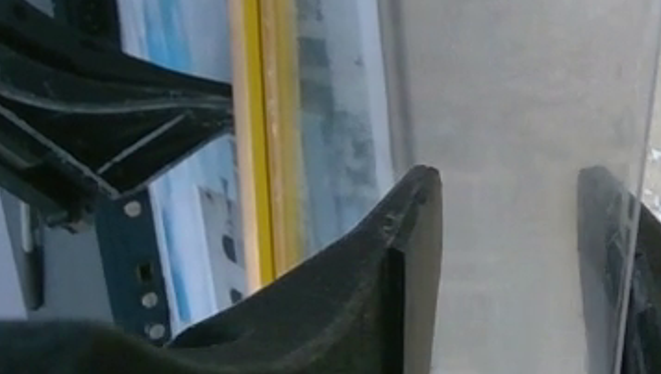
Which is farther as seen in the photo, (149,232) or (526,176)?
(149,232)

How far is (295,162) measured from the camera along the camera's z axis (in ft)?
1.33

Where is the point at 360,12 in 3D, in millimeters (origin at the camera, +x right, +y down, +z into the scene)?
(12, -71, 328)

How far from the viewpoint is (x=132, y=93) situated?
395 mm

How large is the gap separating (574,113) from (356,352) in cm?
19.3

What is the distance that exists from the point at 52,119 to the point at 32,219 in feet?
1.12

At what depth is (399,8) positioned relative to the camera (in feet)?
1.02

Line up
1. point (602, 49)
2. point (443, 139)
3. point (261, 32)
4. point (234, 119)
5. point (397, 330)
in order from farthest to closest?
point (234, 119) → point (261, 32) → point (443, 139) → point (602, 49) → point (397, 330)

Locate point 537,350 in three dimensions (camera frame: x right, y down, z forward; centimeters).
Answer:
(7.7, 6.1, 29.7)

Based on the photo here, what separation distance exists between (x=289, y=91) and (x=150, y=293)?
278 mm

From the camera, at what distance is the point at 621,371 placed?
0.288 feet

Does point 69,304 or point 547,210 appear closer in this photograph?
point 547,210

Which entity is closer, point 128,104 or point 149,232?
point 128,104

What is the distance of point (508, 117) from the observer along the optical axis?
276 mm

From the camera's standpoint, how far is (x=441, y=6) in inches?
11.42

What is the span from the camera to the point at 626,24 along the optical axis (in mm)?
220

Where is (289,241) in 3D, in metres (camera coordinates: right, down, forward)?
(-0.018, 0.027, 0.422)

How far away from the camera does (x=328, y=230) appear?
0.40m

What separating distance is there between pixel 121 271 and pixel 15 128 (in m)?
0.25

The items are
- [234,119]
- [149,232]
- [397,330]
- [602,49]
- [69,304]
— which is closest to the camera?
[397,330]

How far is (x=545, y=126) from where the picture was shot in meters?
0.26

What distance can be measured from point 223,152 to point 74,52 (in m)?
0.11

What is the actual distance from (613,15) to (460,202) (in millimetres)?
110
